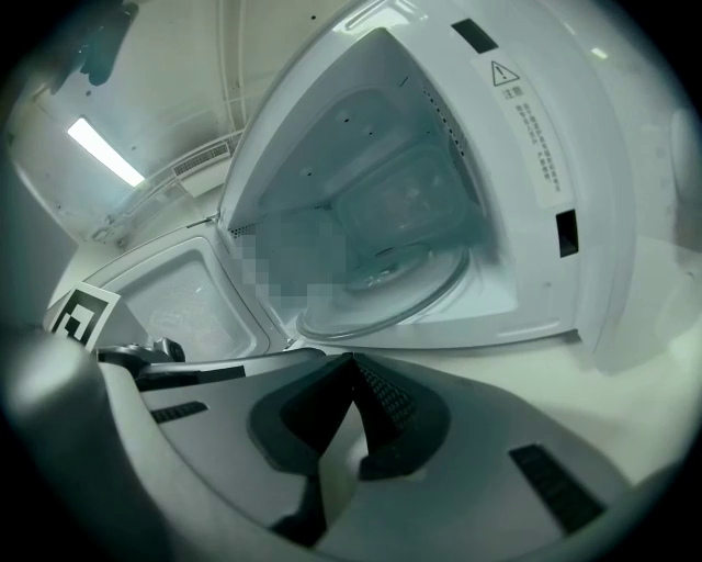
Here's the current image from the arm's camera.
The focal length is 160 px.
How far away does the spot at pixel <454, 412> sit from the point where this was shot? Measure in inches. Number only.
2

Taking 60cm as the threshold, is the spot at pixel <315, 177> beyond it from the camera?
nope

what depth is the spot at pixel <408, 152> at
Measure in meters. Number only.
0.25

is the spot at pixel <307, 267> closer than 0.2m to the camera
nope

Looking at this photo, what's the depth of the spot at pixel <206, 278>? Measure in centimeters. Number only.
19

